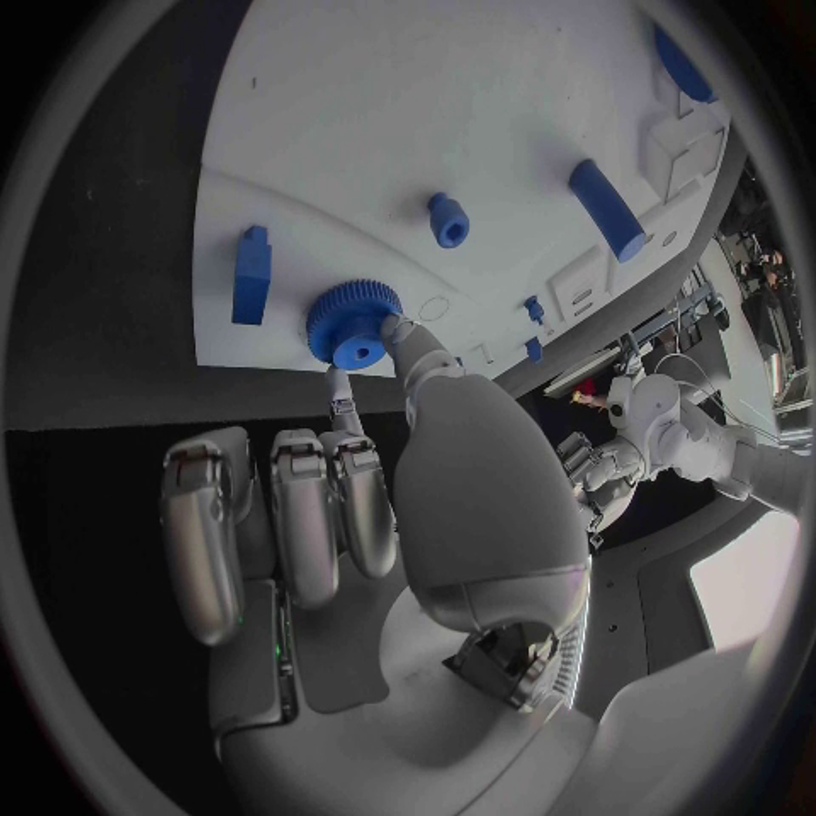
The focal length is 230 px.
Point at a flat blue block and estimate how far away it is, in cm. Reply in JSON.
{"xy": [252, 274], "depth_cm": 6.0}
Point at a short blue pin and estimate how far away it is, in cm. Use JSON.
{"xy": [447, 220], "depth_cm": 6.6}
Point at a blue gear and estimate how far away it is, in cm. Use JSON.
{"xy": [354, 322], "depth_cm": 11.7}
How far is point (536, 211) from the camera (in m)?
0.084
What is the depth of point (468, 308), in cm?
16.5
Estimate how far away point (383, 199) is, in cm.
6.6
